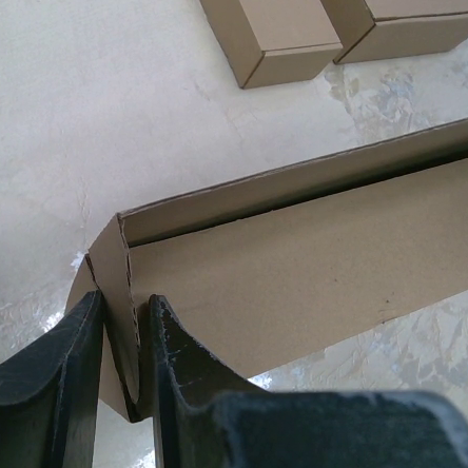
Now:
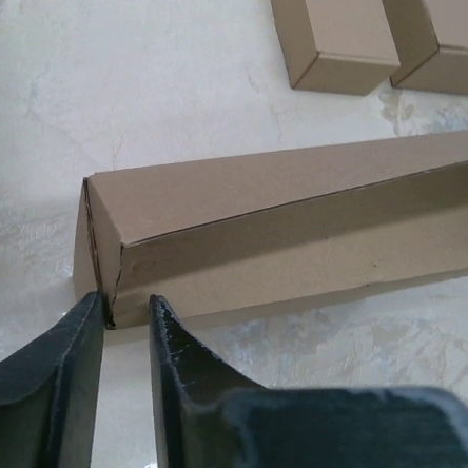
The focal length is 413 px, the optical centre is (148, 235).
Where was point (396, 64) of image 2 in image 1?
[339, 47]
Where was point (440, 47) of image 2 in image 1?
[375, 21]
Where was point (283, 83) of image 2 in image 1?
[231, 85]
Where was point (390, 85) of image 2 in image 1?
[333, 63]
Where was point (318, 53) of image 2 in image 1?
[264, 52]
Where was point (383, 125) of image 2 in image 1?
[335, 106]
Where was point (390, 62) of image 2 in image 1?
[333, 46]
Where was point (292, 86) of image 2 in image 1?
[241, 87]
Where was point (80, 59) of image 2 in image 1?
[17, 107]
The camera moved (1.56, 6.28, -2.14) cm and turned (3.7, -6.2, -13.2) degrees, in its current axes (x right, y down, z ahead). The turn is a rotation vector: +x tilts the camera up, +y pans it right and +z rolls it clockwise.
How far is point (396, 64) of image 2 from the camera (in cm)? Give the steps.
Same point in image 1: (339, 47)
Lens distortion: small
Corrected for the turn = (339, 47) rotated by (-3.7, 6.2, 13.2) degrees = (428, 122)
Disparity in y = 122 − 64 = 58 px
Pixels from centre = 122 − 235 = -113 px
Depth = (focal length × move down − pixels from centre × move ahead) / disparity = (413 × 6.28 − (-113) × (-2.14)) / 58 = (2593.64 − 241.82) / 58 = 2351.82 / 58 = 40.5 cm
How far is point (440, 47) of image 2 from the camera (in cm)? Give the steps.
Same point in image 1: (375, 21)
Lens distortion: small
Corrected for the turn = (375, 21) rotated by (-3.7, 6.2, 13.2) degrees = (473, 104)
Disparity in y = 104 − 47 = 57 px
Pixels from centre = 104 − 235 = -131 px
Depth = (focal length × move down − pixels from centre × move ahead) / disparity = (413 × 6.28 − (-131) × (-2.14)) / 57 = (2593.64 − 280.34) / 57 = 2313.3 / 57 = 40.6 cm
